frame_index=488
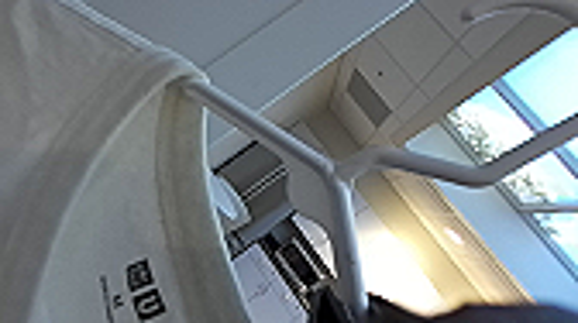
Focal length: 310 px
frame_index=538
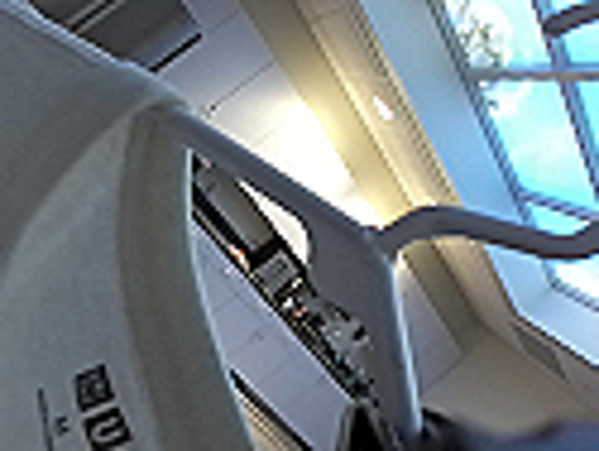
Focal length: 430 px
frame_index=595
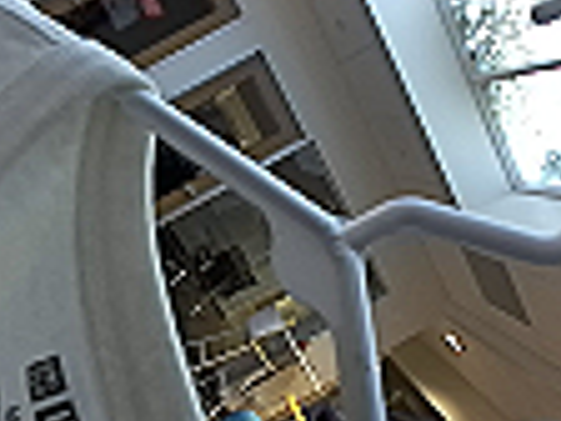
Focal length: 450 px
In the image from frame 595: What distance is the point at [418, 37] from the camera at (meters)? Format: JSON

{"estimate_m": 3.1}

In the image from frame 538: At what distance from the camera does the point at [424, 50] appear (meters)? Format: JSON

{"estimate_m": 3.5}

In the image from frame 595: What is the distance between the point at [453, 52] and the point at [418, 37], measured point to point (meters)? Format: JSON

{"estimate_m": 0.3}

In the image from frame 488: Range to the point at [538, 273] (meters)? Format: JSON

{"estimate_m": 3.3}

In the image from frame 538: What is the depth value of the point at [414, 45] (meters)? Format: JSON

{"estimate_m": 3.5}

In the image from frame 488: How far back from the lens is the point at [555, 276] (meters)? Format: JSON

{"estimate_m": 3.3}

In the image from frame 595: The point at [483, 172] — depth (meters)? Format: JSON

{"estimate_m": 3.3}

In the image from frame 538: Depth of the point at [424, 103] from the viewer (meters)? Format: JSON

{"estimate_m": 3.6}

